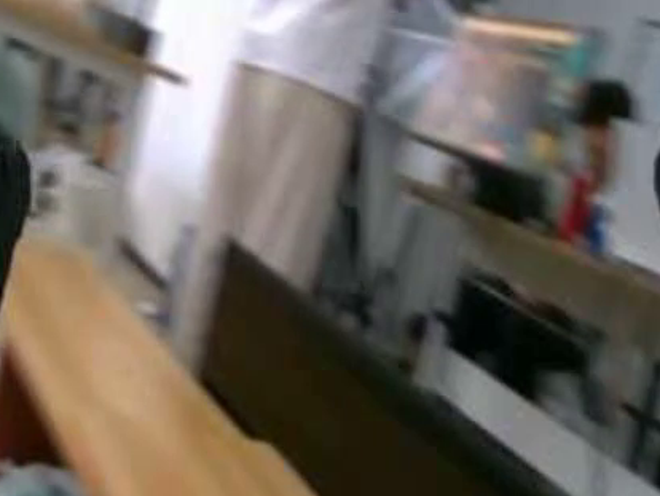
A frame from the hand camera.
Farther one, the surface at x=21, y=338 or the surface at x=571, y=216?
the surface at x=571, y=216
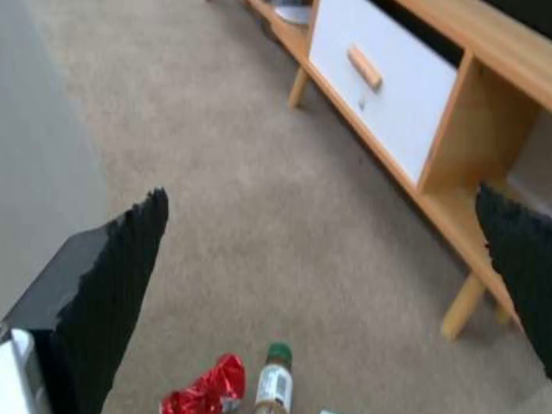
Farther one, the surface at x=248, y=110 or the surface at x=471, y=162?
the surface at x=248, y=110
